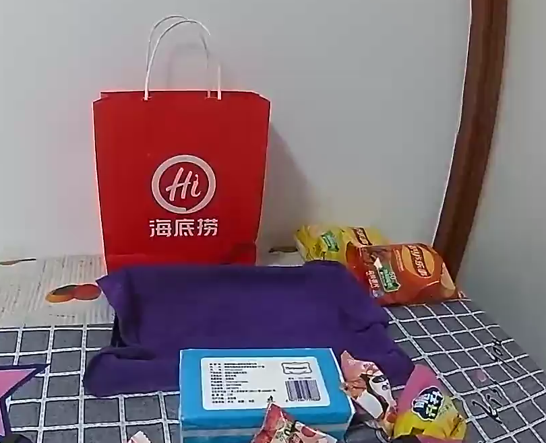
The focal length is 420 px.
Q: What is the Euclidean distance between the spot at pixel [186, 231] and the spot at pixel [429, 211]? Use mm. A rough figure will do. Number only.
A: 551
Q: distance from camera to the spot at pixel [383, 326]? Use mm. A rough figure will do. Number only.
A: 506
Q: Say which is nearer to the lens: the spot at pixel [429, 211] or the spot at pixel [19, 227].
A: spot at pixel [19, 227]
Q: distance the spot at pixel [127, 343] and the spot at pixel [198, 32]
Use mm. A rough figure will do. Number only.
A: 465
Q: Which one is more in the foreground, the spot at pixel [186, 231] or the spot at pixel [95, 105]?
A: spot at pixel [95, 105]
